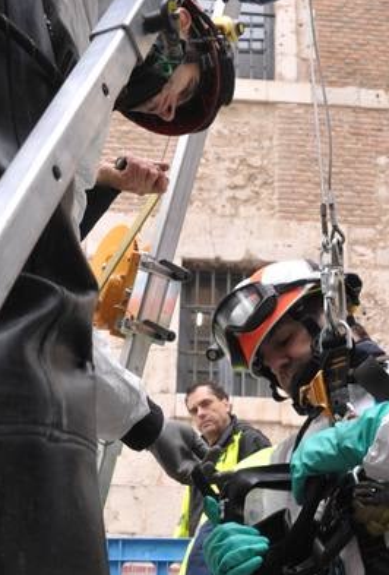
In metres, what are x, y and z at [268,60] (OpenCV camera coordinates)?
(0.81, -2.47, 10.26)

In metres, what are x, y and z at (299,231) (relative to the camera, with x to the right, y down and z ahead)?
(1.01, -0.53, 8.98)

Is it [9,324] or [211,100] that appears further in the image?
[211,100]

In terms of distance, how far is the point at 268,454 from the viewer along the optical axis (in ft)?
11.0

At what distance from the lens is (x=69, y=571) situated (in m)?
1.02

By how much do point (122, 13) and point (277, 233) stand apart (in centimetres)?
772

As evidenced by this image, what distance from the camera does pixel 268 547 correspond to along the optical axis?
229 cm

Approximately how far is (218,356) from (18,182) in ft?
7.38

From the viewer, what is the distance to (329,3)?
10.4 metres

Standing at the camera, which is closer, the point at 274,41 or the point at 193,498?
the point at 193,498

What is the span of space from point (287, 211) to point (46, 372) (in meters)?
8.08

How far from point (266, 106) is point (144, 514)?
445 cm

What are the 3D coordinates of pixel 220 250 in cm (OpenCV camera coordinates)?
(24, -34, 883)

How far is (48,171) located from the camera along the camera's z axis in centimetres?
103

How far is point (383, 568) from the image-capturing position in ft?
7.09

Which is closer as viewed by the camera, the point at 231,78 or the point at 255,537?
the point at 231,78

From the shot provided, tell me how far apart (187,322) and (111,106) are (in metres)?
7.36

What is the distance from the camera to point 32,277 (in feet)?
3.78

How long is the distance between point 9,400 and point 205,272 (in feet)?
25.9

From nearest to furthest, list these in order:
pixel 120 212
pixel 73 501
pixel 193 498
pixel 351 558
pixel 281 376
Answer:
pixel 73 501, pixel 351 558, pixel 281 376, pixel 193 498, pixel 120 212

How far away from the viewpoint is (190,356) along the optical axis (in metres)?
8.37

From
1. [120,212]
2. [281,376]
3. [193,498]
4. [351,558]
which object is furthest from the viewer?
[120,212]

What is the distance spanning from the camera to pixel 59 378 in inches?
43.8
